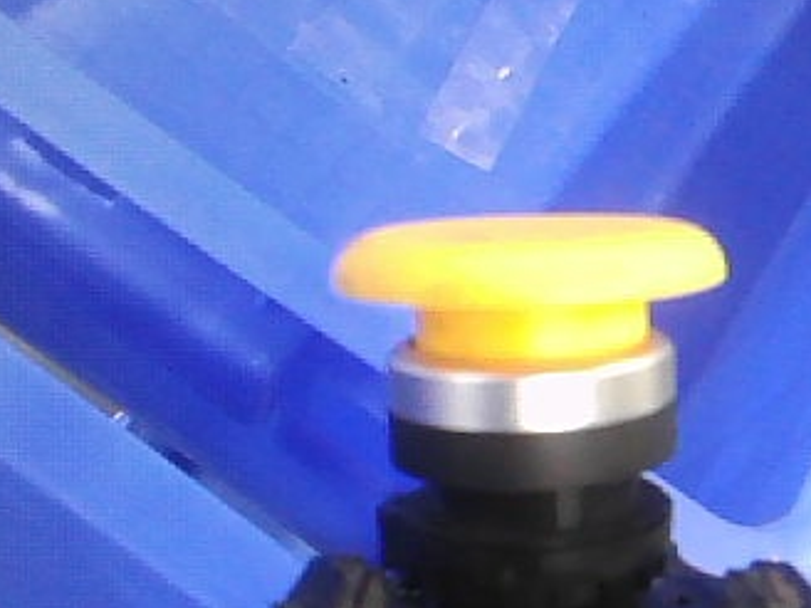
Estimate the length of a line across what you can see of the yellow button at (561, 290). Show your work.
Physical size ≈ 3.4 cm
Endpoints: (339, 290), (700, 290)
Size in pixels = 700 - 339 = 361 px
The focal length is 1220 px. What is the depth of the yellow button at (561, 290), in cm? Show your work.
Depth = focal length * physical size / size in pixels = 1220 * 3.4 / 361 = 11.5 cm
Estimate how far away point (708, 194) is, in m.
0.46
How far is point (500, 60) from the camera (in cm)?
45.7
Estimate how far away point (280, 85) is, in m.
0.42
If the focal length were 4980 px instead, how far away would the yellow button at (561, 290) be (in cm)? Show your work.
Depth = focal length * physical size / size in pixels = 4980 * 3.4 / 361 = 46.9 cm
